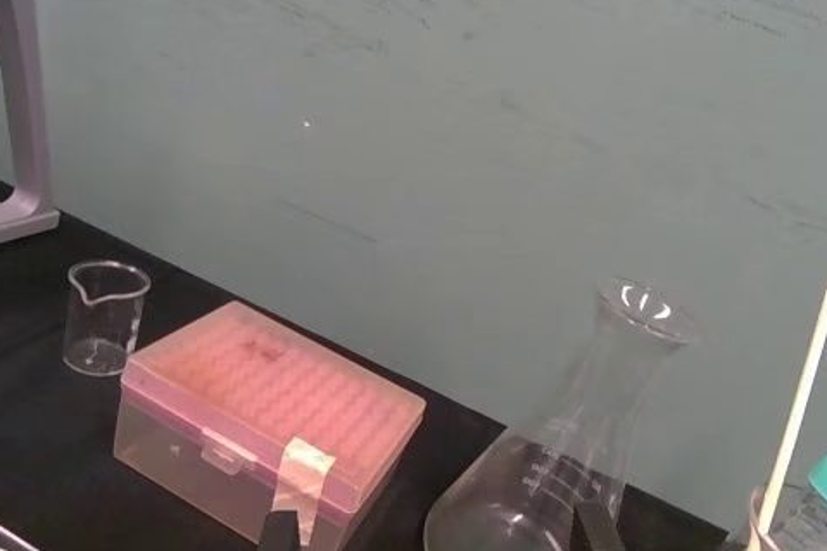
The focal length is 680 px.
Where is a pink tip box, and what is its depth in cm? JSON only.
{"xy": [235, 391], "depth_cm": 29.5}
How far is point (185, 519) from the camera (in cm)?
29.2
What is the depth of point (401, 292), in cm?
71.4
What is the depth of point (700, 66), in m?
0.561
